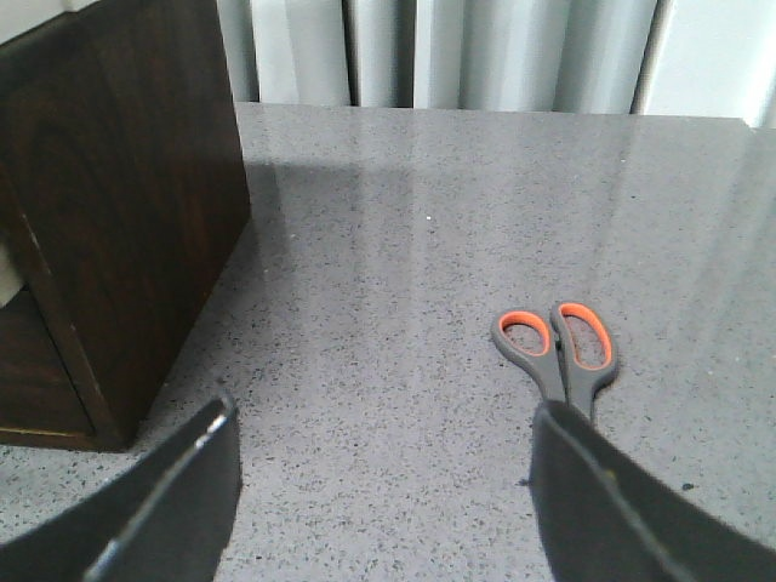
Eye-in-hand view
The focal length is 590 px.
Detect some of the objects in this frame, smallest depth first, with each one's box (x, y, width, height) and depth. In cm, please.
- dark brown wooden cabinet: [0, 0, 250, 450]; 30.1 cm
- gray and orange scissors: [491, 302, 127, 118]; 36.1 cm

